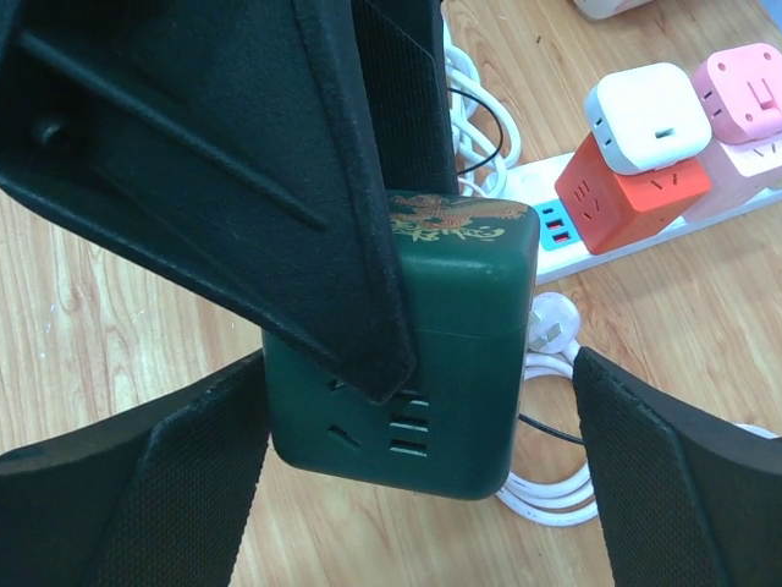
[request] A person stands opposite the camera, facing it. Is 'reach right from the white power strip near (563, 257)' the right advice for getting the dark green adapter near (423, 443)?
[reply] Yes
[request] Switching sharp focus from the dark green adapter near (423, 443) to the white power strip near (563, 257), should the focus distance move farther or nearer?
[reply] Farther
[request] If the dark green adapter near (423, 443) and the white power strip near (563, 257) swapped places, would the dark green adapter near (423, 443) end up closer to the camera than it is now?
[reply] No
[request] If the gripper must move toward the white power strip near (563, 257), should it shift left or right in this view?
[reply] Right
